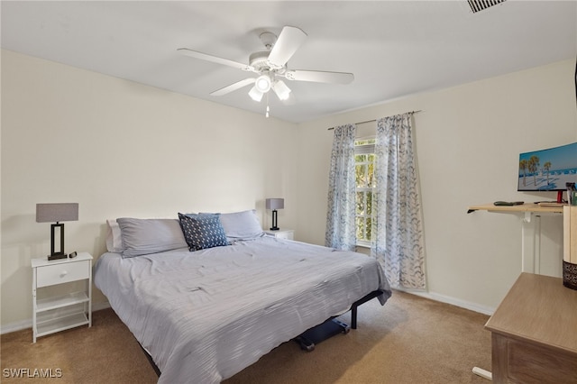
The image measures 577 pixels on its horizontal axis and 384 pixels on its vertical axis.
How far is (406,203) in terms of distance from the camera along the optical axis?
3344 millimetres

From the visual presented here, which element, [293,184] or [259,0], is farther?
[293,184]

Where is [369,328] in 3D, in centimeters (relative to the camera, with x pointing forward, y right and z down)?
(247, 76, 129)

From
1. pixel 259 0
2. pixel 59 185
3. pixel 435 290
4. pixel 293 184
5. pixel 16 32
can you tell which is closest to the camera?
pixel 259 0

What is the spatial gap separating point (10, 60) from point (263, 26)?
92.4 inches

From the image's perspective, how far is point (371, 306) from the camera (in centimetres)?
296

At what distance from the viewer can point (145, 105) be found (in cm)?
312

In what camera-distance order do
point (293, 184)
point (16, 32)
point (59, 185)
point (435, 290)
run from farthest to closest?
point (293, 184) → point (435, 290) → point (59, 185) → point (16, 32)

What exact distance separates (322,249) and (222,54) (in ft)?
7.10

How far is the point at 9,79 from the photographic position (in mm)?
2352

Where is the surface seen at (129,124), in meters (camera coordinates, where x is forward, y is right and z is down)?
(3.01, -1.83, -0.77)

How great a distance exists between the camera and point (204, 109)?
3.63m

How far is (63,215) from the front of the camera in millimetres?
2340

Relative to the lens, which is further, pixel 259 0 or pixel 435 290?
pixel 435 290

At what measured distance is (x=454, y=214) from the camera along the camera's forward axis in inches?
121

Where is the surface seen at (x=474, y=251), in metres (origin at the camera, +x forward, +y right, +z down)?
(2.92, 2.08, 0.66)

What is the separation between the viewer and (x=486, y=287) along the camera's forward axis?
9.29 feet

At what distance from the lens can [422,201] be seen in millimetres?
3307

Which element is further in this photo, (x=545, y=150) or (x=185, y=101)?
(x=185, y=101)

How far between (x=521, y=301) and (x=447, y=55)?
7.10 ft

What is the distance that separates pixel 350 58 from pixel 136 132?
2.49 m

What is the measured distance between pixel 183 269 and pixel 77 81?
2246mm

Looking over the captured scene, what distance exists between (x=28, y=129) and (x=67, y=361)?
2059mm
